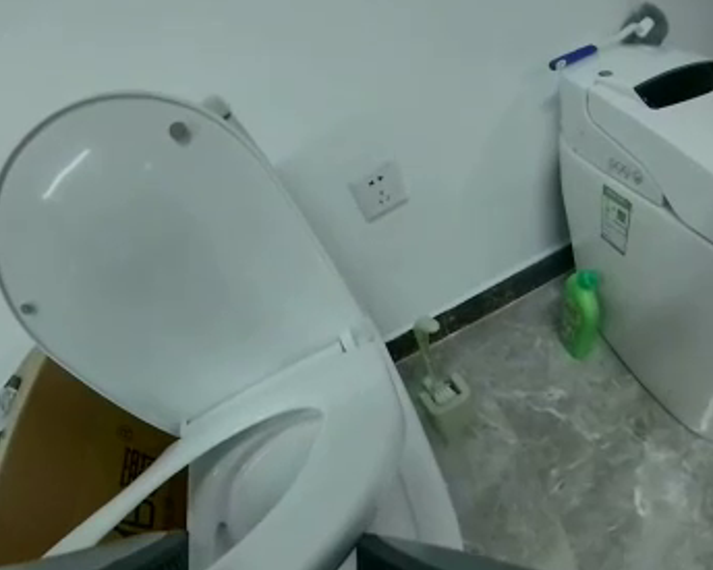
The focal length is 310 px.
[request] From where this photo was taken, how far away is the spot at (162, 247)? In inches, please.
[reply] Around 10.9 inches.
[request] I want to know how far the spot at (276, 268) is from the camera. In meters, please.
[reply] Around 0.325 meters.
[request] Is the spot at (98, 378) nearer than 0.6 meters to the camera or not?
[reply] Yes.
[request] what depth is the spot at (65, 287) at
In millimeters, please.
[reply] Around 252 millimeters.
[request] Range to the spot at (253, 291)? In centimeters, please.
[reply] Around 32.9 centimeters.
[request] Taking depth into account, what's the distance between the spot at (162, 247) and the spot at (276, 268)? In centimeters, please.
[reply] Around 11.8 centimeters.
